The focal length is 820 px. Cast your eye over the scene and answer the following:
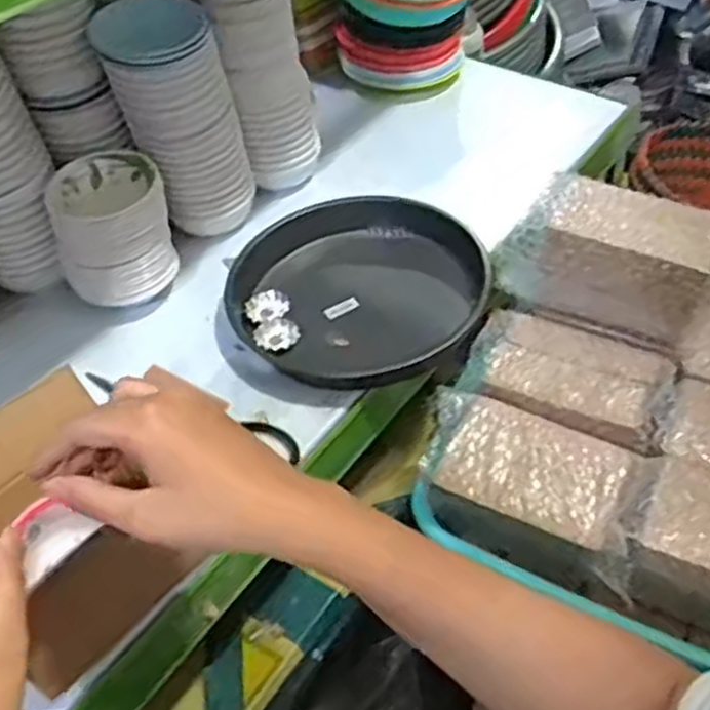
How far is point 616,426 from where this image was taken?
623 millimetres

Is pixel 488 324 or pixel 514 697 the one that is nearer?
pixel 514 697

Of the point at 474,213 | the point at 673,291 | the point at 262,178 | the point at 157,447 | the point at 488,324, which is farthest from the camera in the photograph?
the point at 474,213

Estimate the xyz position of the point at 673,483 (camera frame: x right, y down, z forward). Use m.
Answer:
(0.240, 0.097, 0.598)

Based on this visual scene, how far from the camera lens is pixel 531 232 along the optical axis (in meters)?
0.651

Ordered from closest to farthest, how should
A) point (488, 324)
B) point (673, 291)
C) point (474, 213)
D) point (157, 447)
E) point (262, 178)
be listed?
point (157, 447), point (673, 291), point (488, 324), point (262, 178), point (474, 213)

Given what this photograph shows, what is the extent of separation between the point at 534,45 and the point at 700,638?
1.038m

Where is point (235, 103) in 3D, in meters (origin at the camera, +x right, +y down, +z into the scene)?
(-0.105, -0.225, 0.736)

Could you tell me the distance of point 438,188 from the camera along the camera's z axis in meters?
0.901

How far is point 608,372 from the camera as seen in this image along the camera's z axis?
64.6cm

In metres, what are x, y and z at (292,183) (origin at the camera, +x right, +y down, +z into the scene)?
(-0.060, -0.173, 0.824)

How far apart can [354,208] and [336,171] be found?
0.508 ft

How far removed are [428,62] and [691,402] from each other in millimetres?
517

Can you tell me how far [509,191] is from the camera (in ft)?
2.864

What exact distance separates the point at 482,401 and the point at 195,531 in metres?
0.312

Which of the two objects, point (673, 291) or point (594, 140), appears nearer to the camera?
point (673, 291)

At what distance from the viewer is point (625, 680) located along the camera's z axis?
42.6cm

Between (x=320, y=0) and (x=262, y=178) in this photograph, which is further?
(x=320, y=0)

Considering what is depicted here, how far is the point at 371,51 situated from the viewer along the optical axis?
0.942 m

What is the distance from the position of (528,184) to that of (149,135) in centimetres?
39.8

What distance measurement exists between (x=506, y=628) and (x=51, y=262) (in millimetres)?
489

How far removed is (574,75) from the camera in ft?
7.317

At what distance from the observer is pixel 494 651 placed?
418mm
